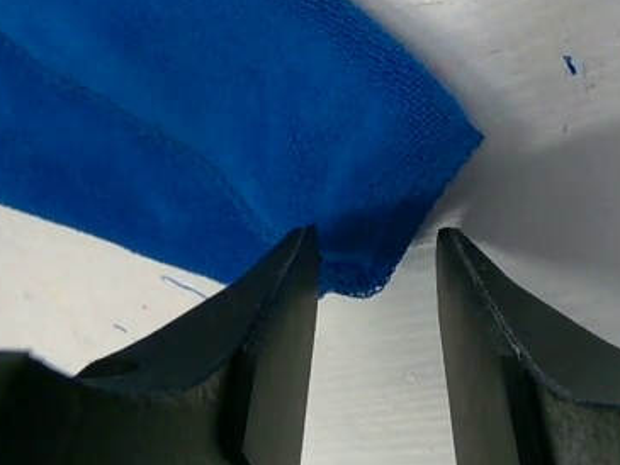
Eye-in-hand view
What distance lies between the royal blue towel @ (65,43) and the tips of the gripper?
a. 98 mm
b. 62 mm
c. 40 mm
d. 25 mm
a

